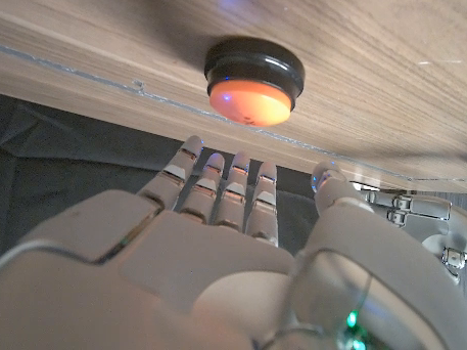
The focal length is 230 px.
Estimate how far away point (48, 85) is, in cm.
33.8
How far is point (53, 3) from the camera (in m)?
0.16
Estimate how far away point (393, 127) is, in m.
0.27
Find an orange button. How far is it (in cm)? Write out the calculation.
Position in the image: (249, 102)
Edge pixels: (211, 95), (289, 110)
Size in pixels = √((289 - 211)² + (110 - 95)²) = 79 px
Physical size ≈ 6.3 cm
Distance from the camera = focal length · physical size / size in pixels = 230 · 6.3 / 79 = 18.3 cm
